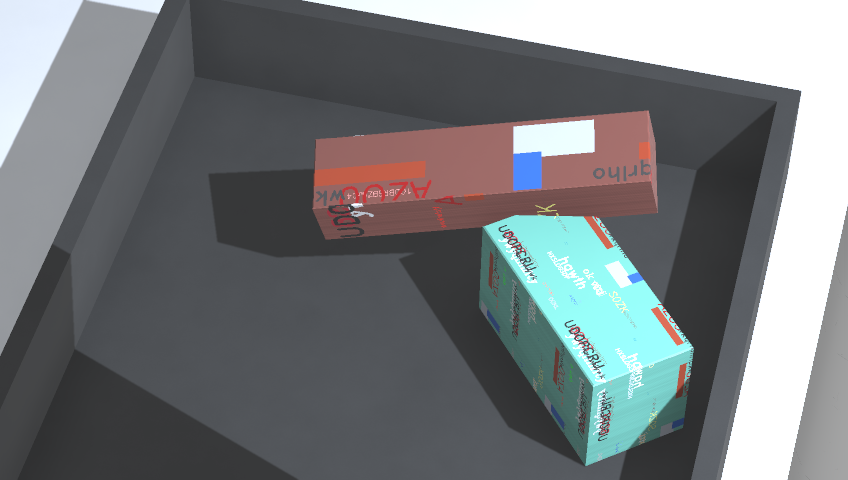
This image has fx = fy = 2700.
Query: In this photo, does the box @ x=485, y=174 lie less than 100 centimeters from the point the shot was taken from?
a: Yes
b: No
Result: b
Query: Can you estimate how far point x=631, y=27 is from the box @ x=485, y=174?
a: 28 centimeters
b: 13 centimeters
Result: a
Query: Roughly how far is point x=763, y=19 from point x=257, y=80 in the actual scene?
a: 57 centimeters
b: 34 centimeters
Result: b
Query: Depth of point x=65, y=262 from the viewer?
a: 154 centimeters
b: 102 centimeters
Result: a
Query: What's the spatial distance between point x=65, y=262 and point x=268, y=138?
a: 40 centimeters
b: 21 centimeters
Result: b
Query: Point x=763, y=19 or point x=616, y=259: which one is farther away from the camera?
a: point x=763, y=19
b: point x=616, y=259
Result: a
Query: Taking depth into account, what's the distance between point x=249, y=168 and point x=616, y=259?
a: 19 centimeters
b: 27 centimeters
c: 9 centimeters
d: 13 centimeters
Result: b
